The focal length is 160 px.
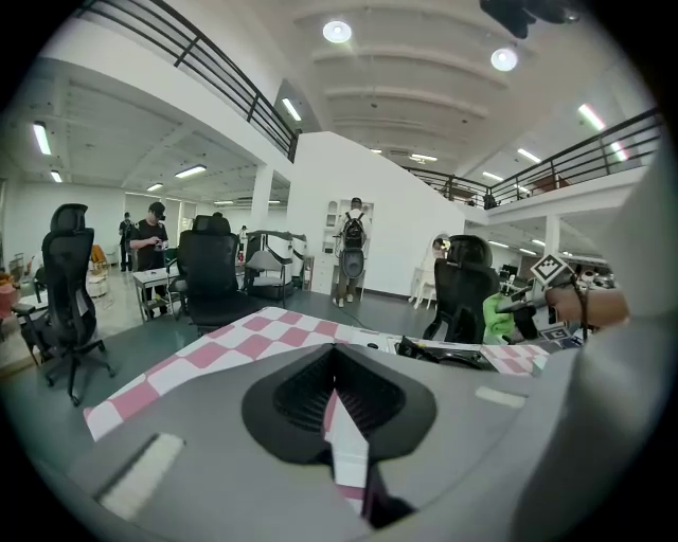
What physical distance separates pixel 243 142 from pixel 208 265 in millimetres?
2097

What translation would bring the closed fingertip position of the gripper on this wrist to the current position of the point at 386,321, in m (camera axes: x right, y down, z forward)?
(0.745, 0.720, 2.093)

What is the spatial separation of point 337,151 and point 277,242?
2.534 meters

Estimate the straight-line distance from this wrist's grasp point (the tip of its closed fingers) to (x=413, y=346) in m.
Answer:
0.235

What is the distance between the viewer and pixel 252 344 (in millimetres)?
347

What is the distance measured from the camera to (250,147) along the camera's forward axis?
206.5 centimetres

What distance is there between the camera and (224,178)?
11.845 feet

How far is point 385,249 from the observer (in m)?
3.170

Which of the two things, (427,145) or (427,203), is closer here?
(427,203)

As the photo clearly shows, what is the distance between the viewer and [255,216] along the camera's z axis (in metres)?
2.729

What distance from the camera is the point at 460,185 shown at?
4094 mm

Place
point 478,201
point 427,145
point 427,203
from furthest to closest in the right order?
1. point 427,145
2. point 478,201
3. point 427,203

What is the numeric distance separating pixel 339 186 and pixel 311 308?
2.527 metres

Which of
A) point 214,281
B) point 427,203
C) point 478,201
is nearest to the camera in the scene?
point 214,281

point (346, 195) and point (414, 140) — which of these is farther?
point (414, 140)

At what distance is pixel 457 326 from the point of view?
779mm

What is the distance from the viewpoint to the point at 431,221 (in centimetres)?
294.5

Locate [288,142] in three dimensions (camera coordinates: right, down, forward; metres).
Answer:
(-1.156, -3.200, 3.343)

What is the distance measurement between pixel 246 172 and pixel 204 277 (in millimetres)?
3318

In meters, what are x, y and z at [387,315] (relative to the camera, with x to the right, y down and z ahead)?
(0.831, 0.753, 2.395)

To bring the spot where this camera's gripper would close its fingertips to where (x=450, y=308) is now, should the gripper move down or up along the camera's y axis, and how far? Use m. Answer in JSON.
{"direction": "down", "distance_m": 0.202}

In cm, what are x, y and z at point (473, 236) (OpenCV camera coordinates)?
(71.8, -16.5, 66.7)

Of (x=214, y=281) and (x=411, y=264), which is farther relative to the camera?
(x=411, y=264)

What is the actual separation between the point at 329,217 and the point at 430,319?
2691 millimetres

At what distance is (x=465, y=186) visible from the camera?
4062mm

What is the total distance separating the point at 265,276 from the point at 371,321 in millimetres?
1624

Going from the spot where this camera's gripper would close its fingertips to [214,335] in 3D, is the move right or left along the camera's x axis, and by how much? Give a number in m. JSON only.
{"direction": "left", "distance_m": 0.320}
